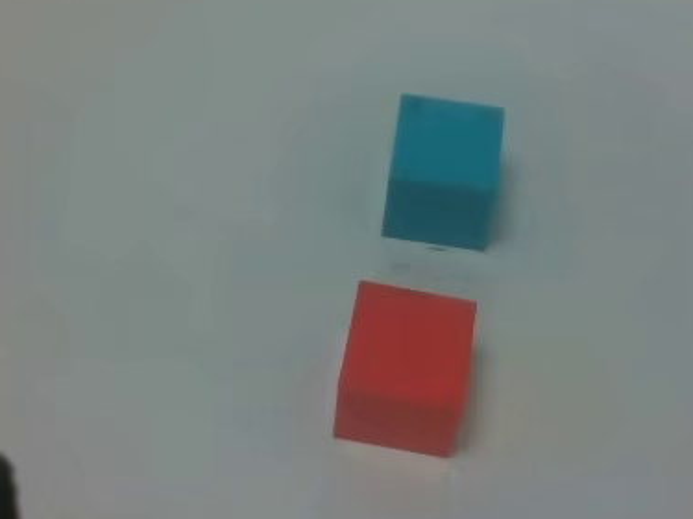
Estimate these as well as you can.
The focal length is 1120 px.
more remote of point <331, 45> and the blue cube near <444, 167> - point <331, 45>
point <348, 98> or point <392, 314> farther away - point <348, 98>
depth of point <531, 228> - 0.448 m
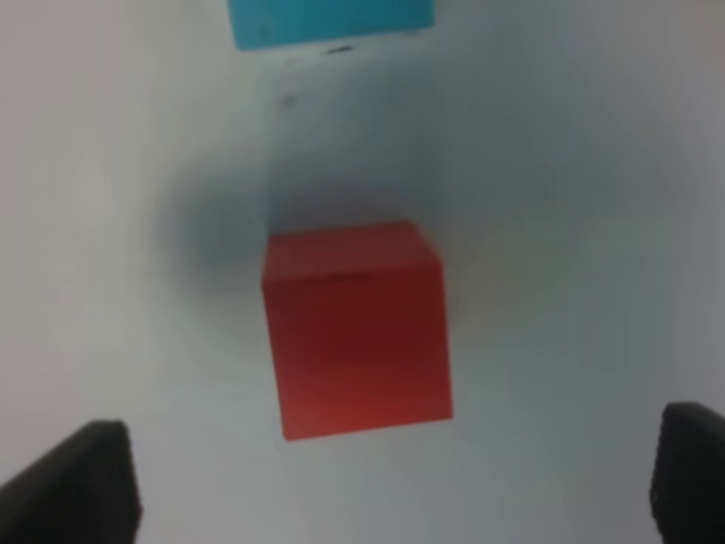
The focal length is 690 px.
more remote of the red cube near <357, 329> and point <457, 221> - point <457, 221>
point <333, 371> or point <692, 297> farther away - point <692, 297>
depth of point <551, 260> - 0.197 m
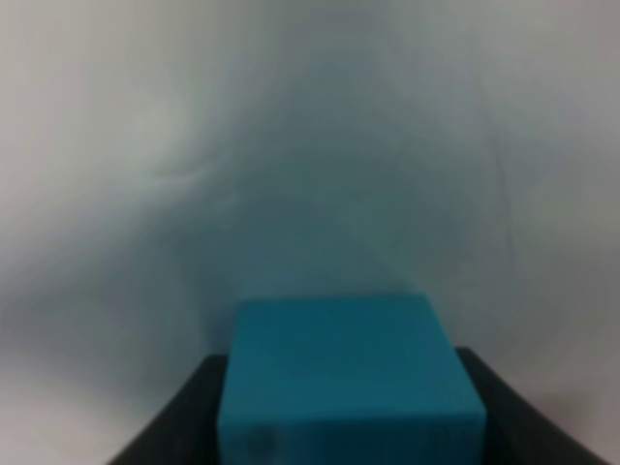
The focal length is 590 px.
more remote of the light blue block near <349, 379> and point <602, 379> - point <602, 379>
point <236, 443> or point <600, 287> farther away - point <600, 287>
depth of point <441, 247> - 0.136 m
